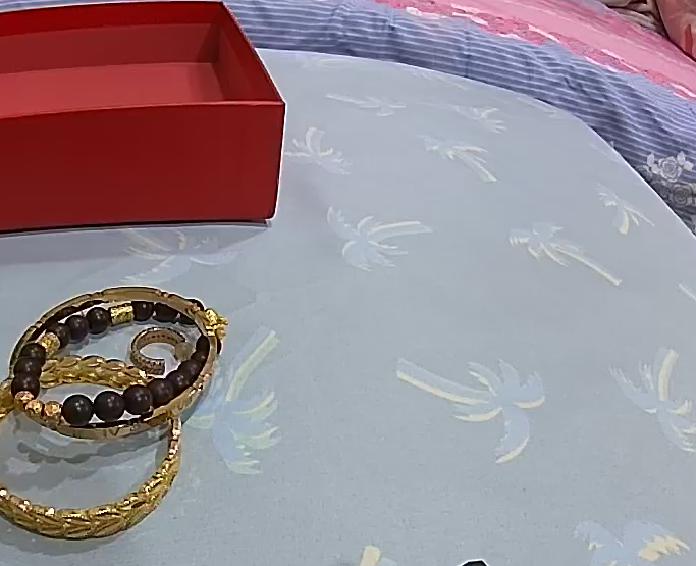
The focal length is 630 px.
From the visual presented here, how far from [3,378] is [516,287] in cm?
19.2

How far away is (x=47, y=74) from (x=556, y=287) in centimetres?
34.9

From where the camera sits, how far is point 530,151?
0.39 metres

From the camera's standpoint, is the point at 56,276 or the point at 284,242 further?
the point at 284,242

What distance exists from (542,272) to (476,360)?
76 mm

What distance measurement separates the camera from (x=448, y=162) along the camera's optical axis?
342mm

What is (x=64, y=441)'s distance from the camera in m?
0.15

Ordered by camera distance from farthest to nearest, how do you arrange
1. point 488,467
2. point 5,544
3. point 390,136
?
point 390,136 → point 488,467 → point 5,544

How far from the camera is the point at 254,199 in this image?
246 millimetres

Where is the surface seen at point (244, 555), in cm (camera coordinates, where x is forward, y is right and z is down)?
(13.6, -2.3, 6.3)

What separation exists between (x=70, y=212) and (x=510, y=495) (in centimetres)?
18.5

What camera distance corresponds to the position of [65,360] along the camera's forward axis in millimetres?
169

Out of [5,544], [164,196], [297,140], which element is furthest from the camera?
[297,140]

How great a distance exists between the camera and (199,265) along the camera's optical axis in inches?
8.84

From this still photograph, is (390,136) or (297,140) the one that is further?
(390,136)

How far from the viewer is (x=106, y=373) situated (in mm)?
170

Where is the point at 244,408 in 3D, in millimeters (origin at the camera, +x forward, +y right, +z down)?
(174, -29, 35)

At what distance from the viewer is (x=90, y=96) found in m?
0.36

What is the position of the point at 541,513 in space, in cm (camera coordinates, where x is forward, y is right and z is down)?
(16.3, 5.7, 6.0)

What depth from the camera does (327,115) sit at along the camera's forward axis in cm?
36.8

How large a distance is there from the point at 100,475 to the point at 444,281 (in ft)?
0.49

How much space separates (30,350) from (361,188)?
0.584 ft

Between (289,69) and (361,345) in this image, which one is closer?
(361,345)
